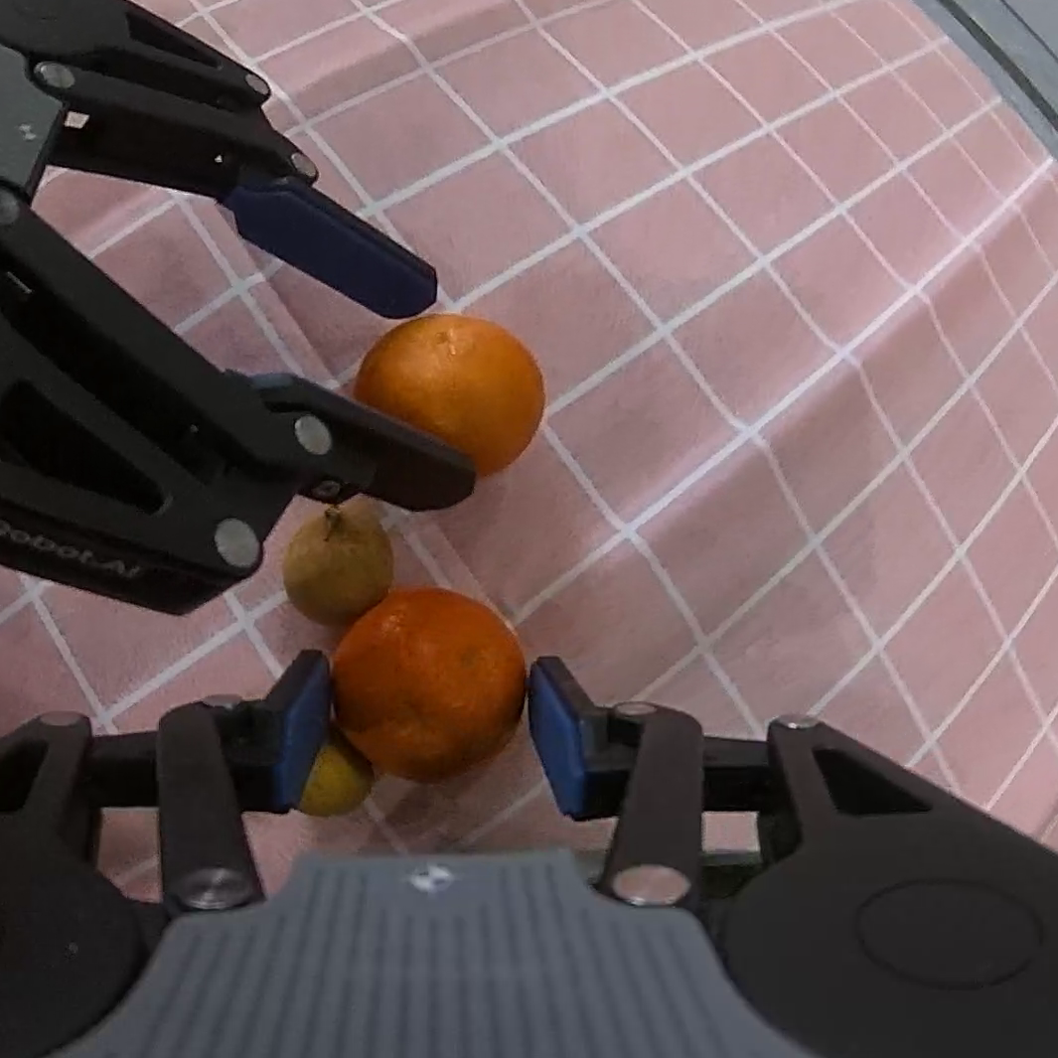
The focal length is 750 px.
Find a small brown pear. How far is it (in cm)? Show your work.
Position in the image: (339, 571)
Opposite edges: (284, 590), (391, 544)
Size in the image = sqrt((391 - 284)^2 + (590 - 544)^2) = 116 px
True size ≈ 2.8 cm
Distance from the camera = focal length * true size / size in the image = 750 * 2.8 / 116 = 18.1 cm
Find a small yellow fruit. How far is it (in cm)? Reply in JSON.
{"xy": [335, 784], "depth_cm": 15.6}
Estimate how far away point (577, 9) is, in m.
0.229
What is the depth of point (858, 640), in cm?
18.9
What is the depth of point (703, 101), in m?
0.223
